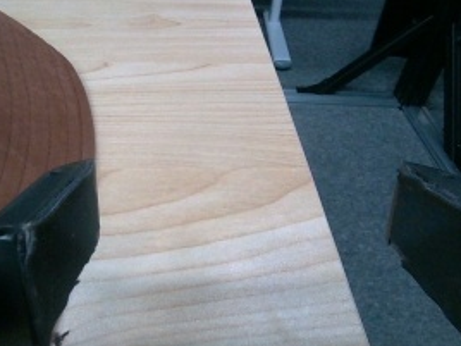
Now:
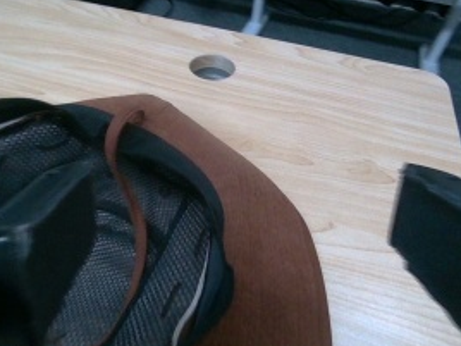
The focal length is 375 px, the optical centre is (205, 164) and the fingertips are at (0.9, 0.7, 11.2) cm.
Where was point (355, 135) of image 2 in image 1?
[139, 0]
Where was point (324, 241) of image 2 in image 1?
[96, 77]
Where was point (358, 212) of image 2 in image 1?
[138, 50]
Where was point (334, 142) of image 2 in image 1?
[116, 8]
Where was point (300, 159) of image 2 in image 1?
[76, 24]
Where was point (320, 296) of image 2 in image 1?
[83, 115]
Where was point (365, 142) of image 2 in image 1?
[149, 3]
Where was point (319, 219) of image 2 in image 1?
[92, 62]
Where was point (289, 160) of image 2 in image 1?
[64, 27]
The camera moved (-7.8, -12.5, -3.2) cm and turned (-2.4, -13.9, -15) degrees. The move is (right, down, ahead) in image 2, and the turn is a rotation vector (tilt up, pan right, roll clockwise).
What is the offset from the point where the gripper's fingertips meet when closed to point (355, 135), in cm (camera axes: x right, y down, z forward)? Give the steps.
Same point in image 1: (139, 0)
Lens distortion: small
With the camera's turn undone = (139, 0) rotated by (2.4, 13.9, 15) degrees = (277, -19)
Disparity in y = -19 − 135 = -154 px
Pixels from centre = -19 − 164 = -183 px
Depth = (focal length × move down − pixels from centre × move ahead) / disparity = (375 × (-12.5) − (-183) × (-3.2)) / (-154) = (-4687.5 − 585.6) / (-154) = -5273.1 / (-154) = 34.2 cm
Right of the camera = (x − centre x) × depth / focal length = (355 − 205) × 34.2 / 375 = 13.7 cm
Down from the camera = (y − centre y) × depth / focal length = (135 − 164) × 34.2 / 375 = -2.6 cm
Offset = (right, down, depth) − fingertips = (13.7, -2.6, 34.2) − (0.9, 0.7, 11.2) = (12.8, -3.3, 23.0) cm
Would closing now pinch that exact spot? no
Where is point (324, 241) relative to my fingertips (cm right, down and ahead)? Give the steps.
Same point in image 1: (96, 77)
Lens distortion: small
With the camera's turn undone = (96, 77) rotated by (2.4, 13.9, 15) degrees = (216, 50)
Disparity in y = 50 − 241 = -191 px
Pixels from centre = 50 − 164 = -114 px
Depth = (focal length × move down − pixels from centre × move ahead) / disparity = (375 × (-12.5) − (-114) × (-3.2)) / (-191) = (-4687.5 − 364.8) / (-191) = -5052.3 / (-191) = 26.5 cm
Right of the camera = (x − centre x) × depth / focal length = (324 − 205) × 26.5 / 375 = 8.4 cm
Down from the camera = (y − centre y) × depth / focal length = (241 − 164) × 26.5 / 375 = 5.4 cm
Offset = (right, down, depth) − fingertips = (8.4, 5.4, 26.5) − (0.9, 0.7, 11.2) = (7.5, 4.7, 15.3) cm
Would closing now pinch that exact spot? no
